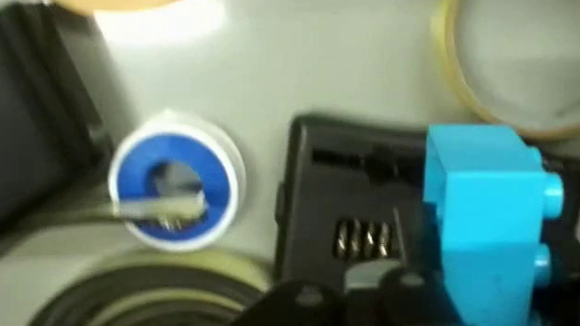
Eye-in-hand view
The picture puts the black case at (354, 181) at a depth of 31 cm.
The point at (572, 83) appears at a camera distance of 30 cm.
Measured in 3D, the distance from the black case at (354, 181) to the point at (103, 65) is 13 cm.
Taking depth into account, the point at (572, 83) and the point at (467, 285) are 20 cm apart.
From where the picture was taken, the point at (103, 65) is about 33 cm away.
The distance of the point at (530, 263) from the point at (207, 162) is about 20 cm.
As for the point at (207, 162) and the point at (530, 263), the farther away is the point at (207, 162).
